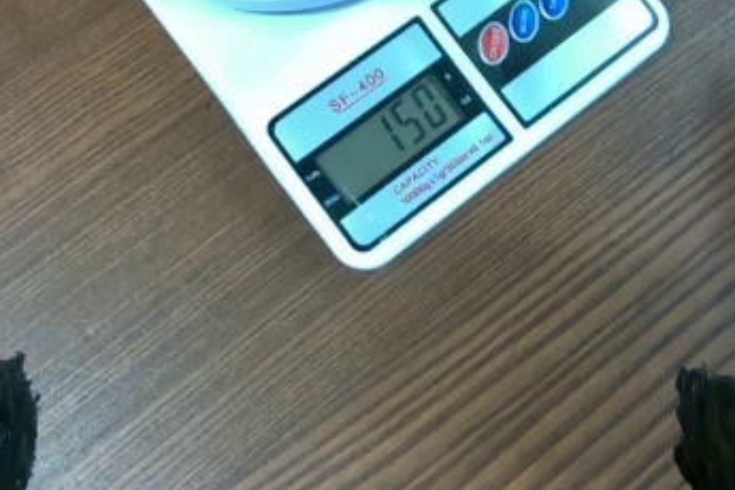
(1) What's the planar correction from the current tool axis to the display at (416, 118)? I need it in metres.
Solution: 0.016 metres to the right and 0.021 metres down
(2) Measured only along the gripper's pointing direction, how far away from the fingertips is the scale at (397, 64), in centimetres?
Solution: 16.3 centimetres
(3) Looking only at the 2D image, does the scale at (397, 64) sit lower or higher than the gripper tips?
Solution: higher
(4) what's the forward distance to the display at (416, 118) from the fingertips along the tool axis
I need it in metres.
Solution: 0.154 metres
